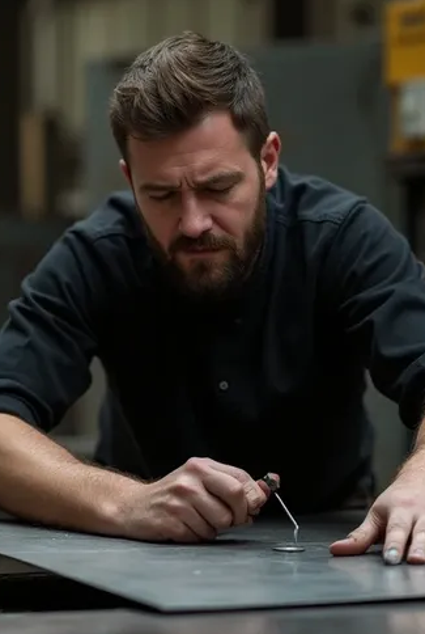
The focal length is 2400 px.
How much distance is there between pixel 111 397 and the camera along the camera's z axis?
3.44 metres

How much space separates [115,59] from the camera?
26.2ft

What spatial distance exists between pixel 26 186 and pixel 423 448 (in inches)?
372

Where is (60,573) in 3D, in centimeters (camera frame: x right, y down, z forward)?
(-14, 23, 220)

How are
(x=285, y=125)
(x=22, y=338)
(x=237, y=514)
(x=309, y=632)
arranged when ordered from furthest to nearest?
(x=285, y=125) → (x=22, y=338) → (x=237, y=514) → (x=309, y=632)

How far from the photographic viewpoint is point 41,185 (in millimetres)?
11821

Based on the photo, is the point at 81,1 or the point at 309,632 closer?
the point at 309,632

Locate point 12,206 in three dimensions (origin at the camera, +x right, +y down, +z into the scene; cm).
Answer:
(-102, -57, 1227)

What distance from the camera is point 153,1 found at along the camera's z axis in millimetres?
11555

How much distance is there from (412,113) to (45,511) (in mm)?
4126

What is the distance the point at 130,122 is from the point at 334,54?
4359 mm

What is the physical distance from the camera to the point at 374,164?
23.4 ft

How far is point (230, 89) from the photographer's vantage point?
3.00m

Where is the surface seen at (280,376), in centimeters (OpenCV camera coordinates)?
(9, 8, 320)

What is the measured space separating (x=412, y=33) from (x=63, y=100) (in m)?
5.78

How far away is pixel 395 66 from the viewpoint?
22.7 ft

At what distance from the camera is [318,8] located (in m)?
9.85

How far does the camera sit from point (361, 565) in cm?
237

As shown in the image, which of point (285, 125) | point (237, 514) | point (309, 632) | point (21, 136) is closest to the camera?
point (309, 632)

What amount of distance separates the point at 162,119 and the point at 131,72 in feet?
0.52

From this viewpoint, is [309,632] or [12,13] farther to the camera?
[12,13]

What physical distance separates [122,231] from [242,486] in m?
0.80

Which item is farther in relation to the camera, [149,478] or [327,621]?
[149,478]
